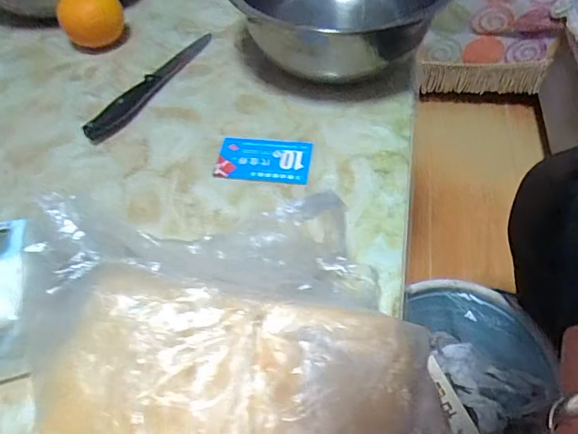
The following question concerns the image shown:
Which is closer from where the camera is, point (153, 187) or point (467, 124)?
point (153, 187)

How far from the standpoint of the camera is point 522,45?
1.080 metres

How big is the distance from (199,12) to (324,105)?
0.263m

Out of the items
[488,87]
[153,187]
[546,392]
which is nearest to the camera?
[153,187]

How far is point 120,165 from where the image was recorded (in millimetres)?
454

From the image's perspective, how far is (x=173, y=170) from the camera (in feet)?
1.469

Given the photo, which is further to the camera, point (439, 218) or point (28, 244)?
point (439, 218)

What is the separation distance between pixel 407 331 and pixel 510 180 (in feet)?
2.985

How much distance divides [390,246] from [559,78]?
3.170 feet

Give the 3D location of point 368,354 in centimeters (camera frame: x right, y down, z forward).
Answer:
(4.5, 7.7, 26.2)

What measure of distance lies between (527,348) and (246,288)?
0.438 metres

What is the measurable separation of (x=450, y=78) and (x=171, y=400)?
3.635 feet

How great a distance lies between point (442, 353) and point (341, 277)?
0.362 meters

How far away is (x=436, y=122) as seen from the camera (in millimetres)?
1228

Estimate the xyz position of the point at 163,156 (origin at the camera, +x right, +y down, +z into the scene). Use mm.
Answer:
(-124, -59, 458)

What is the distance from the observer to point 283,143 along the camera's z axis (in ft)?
1.516

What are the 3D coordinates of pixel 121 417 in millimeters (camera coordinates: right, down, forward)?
(-98, 117, 273)

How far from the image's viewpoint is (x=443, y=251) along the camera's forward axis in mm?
1058

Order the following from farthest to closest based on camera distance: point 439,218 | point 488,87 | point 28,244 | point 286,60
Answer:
1. point 488,87
2. point 439,218
3. point 286,60
4. point 28,244

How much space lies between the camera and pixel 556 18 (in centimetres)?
98.3

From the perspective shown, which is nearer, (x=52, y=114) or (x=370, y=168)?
(x=370, y=168)

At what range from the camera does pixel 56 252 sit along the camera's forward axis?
0.302 meters

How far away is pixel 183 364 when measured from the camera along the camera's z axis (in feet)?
0.885
